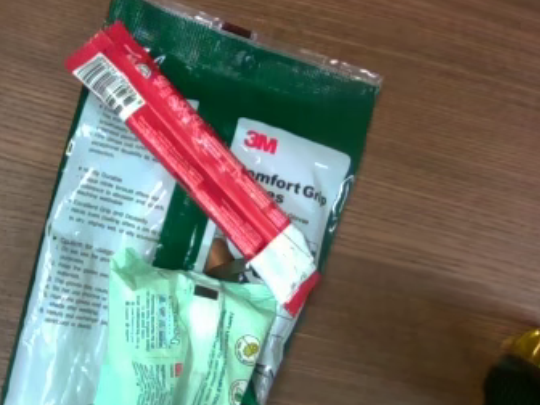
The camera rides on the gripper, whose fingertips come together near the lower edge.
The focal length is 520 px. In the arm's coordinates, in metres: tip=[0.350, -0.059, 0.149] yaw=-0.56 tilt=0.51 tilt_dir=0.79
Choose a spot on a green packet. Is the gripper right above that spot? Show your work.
Green packet: at (188, 319)
Where the gripper would land: (175, 298)
Error right in the image ≈ 0.005 m
Error up in the image ≈ -0.008 m
Image right, in the arm's axes = (cos(yaw), sin(yaw)) = (cos(-0.56), sin(-0.56)) = (0.847, -0.531)
Image up, in the arm's axes = (-sin(yaw), cos(yaw)) = (0.531, 0.847)
Move = error right × image right + error up × image up = 0.005 × (0.847, -0.531) + (-0.008) × (0.531, 0.847) = (0.000, -0.009) m
Goal = tip + move = (0.350, -0.059) + (0.000, -0.009) = (0.350, -0.068) m
Length of the move = √(0.000² + (-0.009)²) = 0.009 m
Lined up (within 0.02 m)? 0.009 < 0.02, so yes
